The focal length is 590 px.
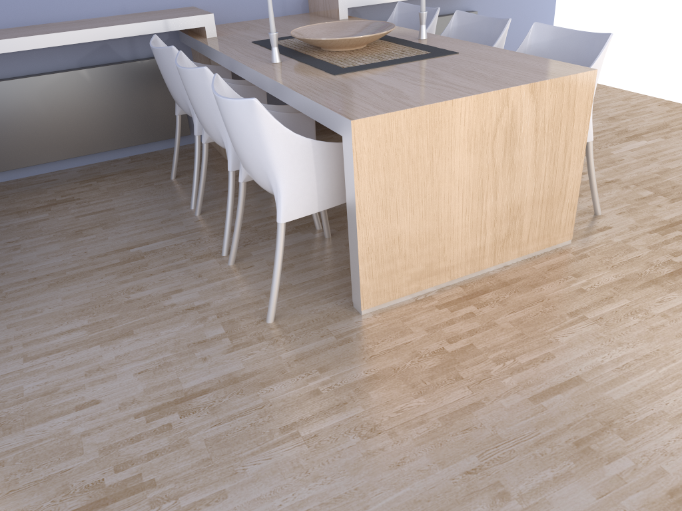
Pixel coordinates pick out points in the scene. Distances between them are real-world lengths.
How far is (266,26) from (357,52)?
111 centimetres

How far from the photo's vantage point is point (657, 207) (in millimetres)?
2729

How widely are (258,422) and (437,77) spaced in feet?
4.49

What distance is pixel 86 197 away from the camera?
10.7 ft

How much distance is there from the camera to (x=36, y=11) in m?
3.27

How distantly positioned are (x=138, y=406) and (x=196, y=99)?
1255 mm

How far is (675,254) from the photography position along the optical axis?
2.36 meters

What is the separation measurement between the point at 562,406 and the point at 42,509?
1.41 meters

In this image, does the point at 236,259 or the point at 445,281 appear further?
the point at 236,259

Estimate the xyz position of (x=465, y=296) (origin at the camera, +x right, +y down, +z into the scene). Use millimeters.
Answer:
(464, 152, 2196)

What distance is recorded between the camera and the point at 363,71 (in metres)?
2.33

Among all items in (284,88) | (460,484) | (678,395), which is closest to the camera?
(460,484)

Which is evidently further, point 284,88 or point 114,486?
point 284,88

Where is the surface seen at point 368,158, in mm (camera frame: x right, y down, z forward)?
(87, -307, 1861)

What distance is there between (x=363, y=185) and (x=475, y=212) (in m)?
0.50

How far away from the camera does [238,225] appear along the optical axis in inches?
95.4

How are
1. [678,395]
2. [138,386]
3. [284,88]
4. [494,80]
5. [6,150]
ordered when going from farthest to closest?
[6,150] > [284,88] > [494,80] > [138,386] > [678,395]

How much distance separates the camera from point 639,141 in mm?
3486

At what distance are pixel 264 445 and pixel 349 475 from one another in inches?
10.2

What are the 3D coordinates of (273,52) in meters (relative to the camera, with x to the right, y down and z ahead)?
(-0.29, -0.88, 2.56)

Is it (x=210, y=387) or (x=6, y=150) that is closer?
(x=210, y=387)

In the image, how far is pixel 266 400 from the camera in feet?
5.84

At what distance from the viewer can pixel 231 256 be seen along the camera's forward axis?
8.16 ft
